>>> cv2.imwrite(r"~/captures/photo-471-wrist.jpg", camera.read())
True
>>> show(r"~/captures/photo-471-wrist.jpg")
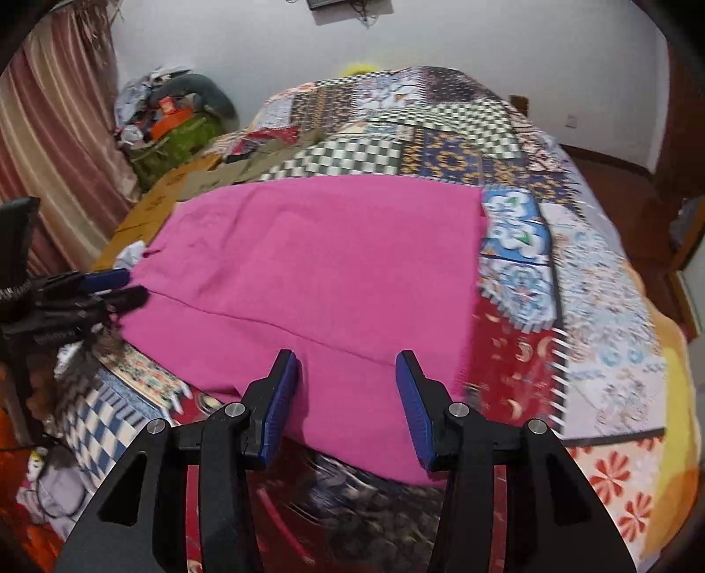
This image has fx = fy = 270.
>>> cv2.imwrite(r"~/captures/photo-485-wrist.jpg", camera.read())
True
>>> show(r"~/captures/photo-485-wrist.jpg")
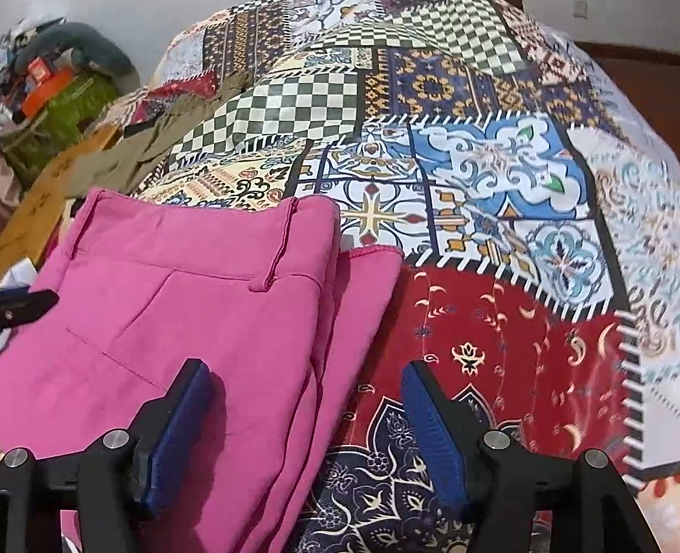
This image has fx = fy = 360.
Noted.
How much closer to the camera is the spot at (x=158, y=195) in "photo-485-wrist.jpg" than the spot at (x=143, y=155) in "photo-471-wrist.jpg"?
98.1 cm
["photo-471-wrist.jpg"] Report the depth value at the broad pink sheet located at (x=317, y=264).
17.3 cm
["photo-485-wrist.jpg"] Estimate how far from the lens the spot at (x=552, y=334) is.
17.0 cm
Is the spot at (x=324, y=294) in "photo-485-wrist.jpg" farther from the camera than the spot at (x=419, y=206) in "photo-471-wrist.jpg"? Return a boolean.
false
